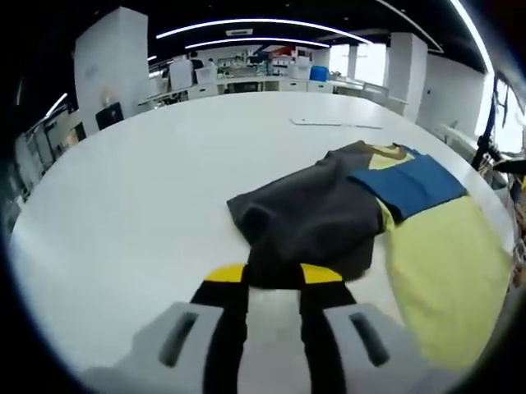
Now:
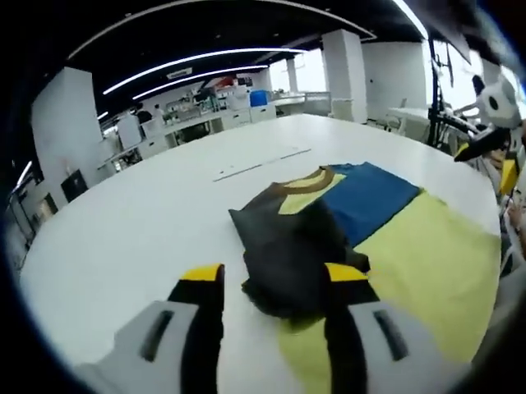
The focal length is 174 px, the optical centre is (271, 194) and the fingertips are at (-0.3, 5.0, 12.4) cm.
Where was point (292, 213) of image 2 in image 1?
[378, 169]
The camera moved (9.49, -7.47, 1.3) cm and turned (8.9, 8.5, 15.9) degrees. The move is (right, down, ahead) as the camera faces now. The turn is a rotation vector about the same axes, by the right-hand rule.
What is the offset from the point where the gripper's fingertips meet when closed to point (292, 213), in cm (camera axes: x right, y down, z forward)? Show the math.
Same point in image 1: (378, 169)
Lens distortion: too large to triangulate
Depth by eye ≈ 25.3 cm
Right of the camera ≈ 3.2 cm
Down from the camera ≈ 2.9 cm
From the fingertips = (right, down, depth) − fingertips = (3.2, 2.9, 25.3) − (-0.3, 5.0, 12.4) = (3.5, -2.1, 12.9) cm
Between the fingers? no
